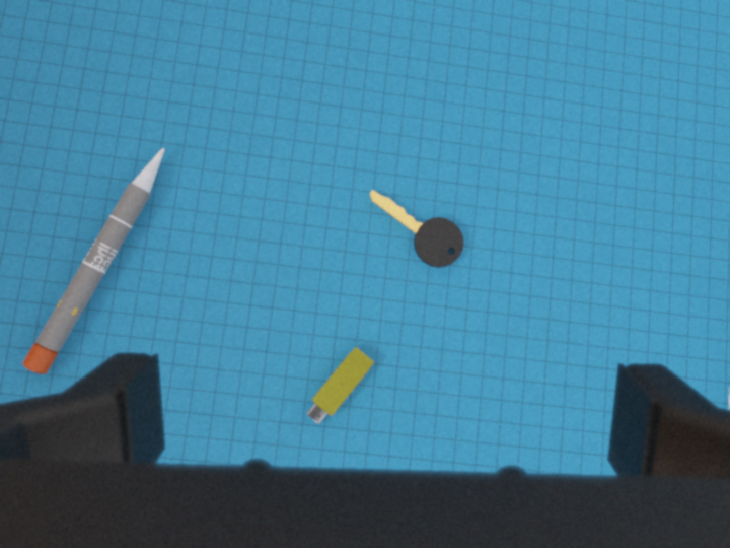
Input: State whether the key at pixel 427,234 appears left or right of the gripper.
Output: The key at pixel 427,234? right.
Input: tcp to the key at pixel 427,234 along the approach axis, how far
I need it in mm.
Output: Roughly 204 millimetres ahead of the tips.
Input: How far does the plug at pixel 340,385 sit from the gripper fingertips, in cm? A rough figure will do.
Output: Around 18 centimetres, I'd say.
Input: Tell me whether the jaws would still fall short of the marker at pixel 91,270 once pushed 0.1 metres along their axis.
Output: Yes
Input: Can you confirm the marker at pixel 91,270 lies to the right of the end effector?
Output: No
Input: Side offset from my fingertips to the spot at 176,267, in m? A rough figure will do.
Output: 0.11 metres to the left.
